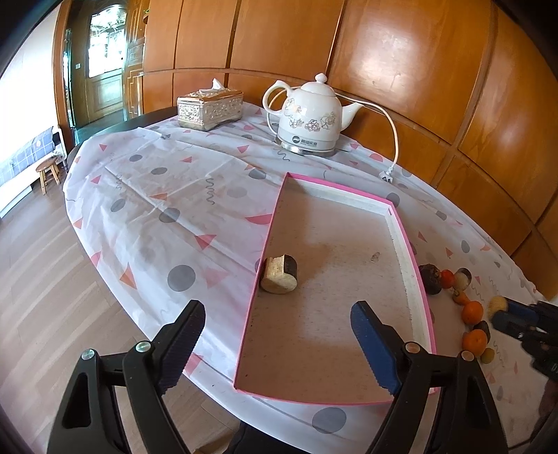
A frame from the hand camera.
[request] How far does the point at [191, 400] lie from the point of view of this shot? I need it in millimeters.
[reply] 510mm.
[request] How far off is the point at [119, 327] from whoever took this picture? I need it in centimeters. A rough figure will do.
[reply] 59cm.
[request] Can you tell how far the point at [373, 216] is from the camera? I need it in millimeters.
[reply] 327mm.
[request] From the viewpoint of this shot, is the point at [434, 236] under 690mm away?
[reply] Yes.
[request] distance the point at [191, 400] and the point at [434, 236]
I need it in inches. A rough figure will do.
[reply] 31in.
